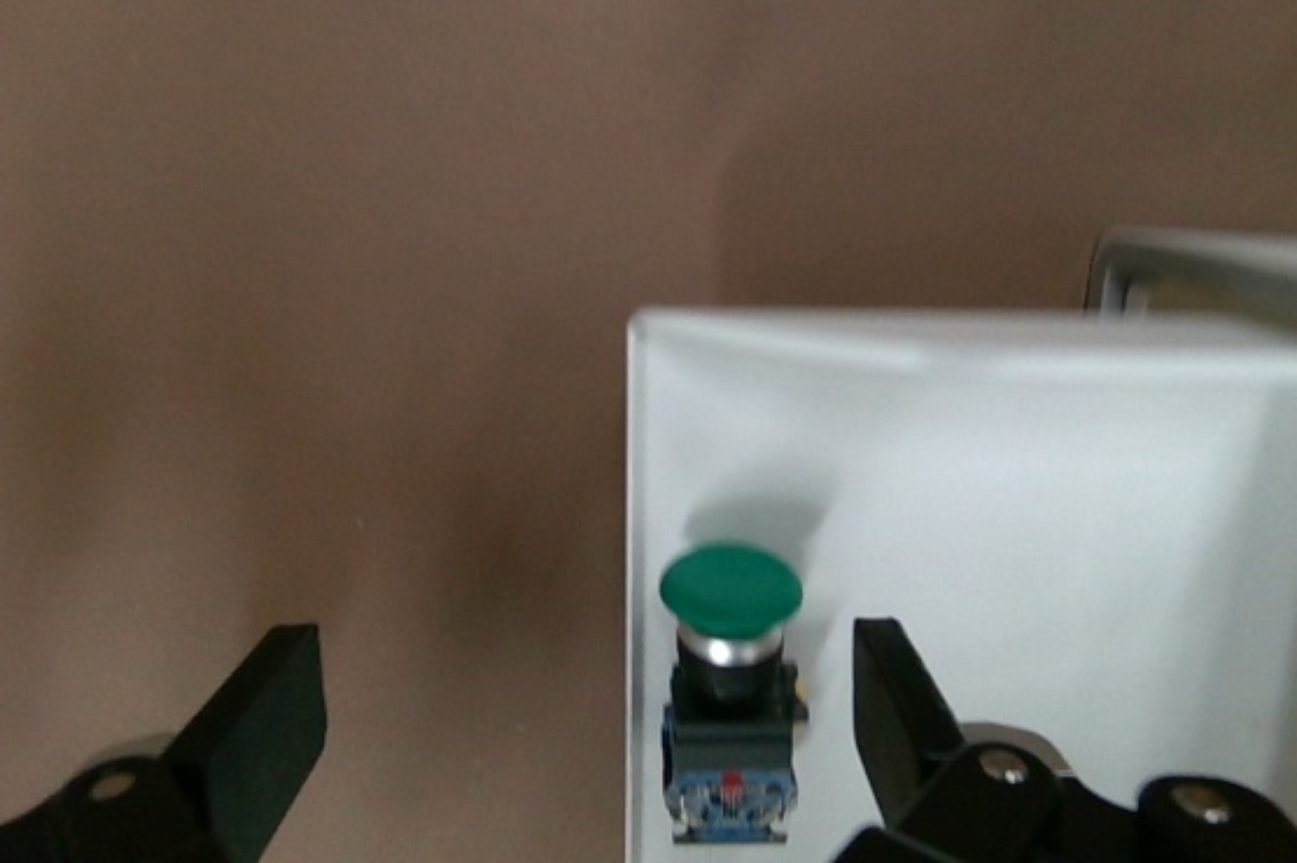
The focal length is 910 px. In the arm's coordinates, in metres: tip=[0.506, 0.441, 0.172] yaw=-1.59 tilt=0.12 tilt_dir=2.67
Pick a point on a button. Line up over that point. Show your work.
Button: pixel (731, 679)
Going straight down, the gripper lands at: (636, 366)
Gap right in the picture ≈ 0.029 m
Gap up in the picture ≈ -0.046 m
Picture right, in the arm's axes = (cos(yaw), sin(yaw)) = (cos(-1.59), sin(-1.59)) = (-0.019, -1.000)
Picture up, in the arm's axes = (-sin(yaw), cos(yaw)) = (1.000, -0.019)
Move = gap right * picture right + gap up * picture up = 0.029 * (-0.019, -1.000) + (-0.046) * (1.000, -0.019) = (-0.047, -0.028) m
Goal = tip + move = (0.506, 0.441) + (-0.047, -0.028) = (0.459, 0.413) m
Distance to move = sqrt((-0.047)^2 + (-0.028)^2) = 0.055 m
Lined up to begin with (within 0.02 m)? 0.055 >= 0.02, so no
